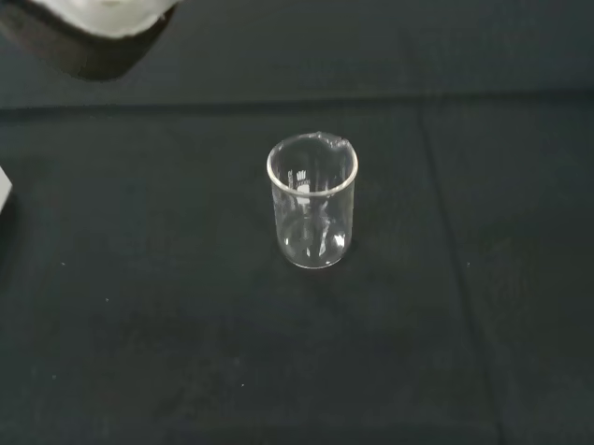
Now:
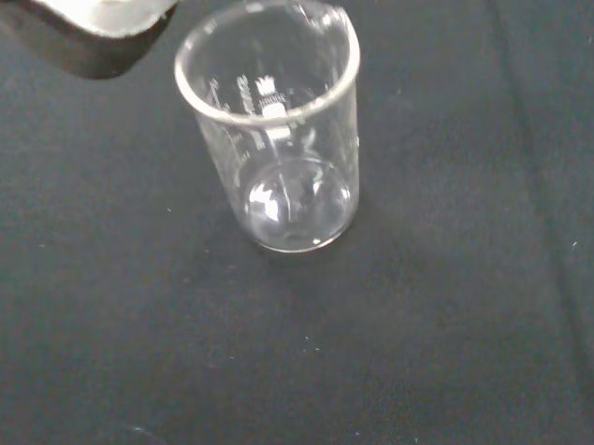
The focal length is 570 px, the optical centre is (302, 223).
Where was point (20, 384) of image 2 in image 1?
[163, 332]
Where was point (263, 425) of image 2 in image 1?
[301, 354]
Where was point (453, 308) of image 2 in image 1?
[401, 299]
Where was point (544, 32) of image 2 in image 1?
[456, 149]
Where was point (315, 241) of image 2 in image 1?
[326, 261]
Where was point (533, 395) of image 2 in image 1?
[441, 342]
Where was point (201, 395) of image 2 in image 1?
[266, 339]
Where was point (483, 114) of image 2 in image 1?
[420, 196]
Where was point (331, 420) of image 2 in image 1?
[337, 352]
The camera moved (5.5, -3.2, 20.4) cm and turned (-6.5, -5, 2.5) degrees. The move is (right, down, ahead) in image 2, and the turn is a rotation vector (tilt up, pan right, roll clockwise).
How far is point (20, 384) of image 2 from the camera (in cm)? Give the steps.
In image 1: (163, 332)
Lens distortion: small
Without the rotation = (163, 332) rotated by (6.5, 5, -2.5) degrees = (220, 270)
Disparity in x = 220 - 20 = 200 px
Pixels from centre = 220 - 302 = -82 px
Depth = (focal length · move right - pixels from centre · move ahead) / disparity = (570 · 5.5 - (-82) · 20.4) / 200 = (3135 - (-1672.8)) / 200 = 4807.8 / 200 = 24.0 cm
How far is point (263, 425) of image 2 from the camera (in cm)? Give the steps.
In image 1: (301, 354)
Lens distortion: small
Without the rotation = (301, 354) rotated by (6.5, 5, -2.5) degrees = (355, 287)
Disparity in y = 287 - 425 = -138 px
Pixels from centre = 287 - 223 = 64 px
Depth = (focal length · move down - pixels from centre · move ahead) / disparity = (570 · (-3.2) - 64 · 20.4) / (-138) = (-1824 - 1305.6) / (-138) = -3129.6 / (-138) = 22.7 cm
